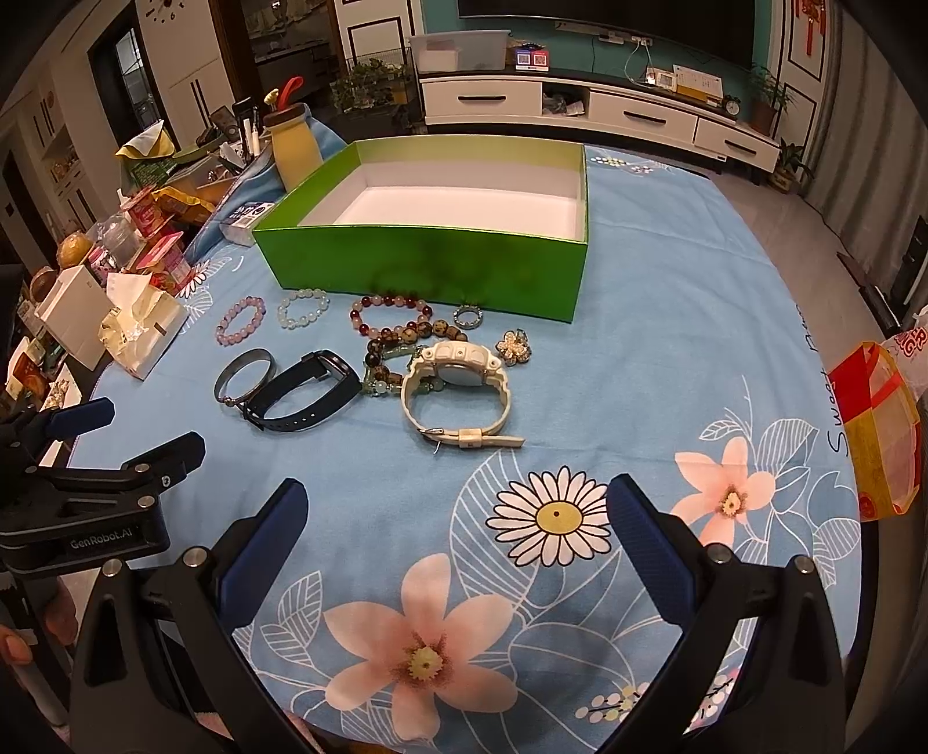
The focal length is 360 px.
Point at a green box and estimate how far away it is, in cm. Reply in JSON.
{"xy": [391, 231], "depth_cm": 22.9}
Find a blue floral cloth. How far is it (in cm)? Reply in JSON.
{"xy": [456, 600], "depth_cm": 16.2}
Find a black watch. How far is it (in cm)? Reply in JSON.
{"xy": [317, 365], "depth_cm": 23.5}
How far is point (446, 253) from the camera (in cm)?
23.4
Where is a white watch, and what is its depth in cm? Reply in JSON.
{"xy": [459, 362], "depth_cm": 20.5}
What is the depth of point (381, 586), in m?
0.168
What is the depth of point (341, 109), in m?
1.511
